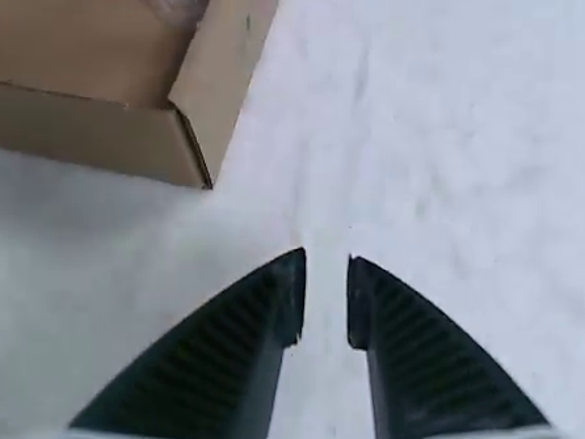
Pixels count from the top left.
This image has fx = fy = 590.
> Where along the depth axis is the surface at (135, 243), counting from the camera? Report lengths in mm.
roughly 197 mm
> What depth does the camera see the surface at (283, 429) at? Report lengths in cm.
roughly 17.5 cm
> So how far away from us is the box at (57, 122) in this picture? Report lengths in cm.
roughly 18.2 cm
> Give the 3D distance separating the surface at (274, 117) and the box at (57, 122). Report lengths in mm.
roughly 71 mm
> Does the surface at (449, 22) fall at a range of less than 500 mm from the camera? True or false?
true
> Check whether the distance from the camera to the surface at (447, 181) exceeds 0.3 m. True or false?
false
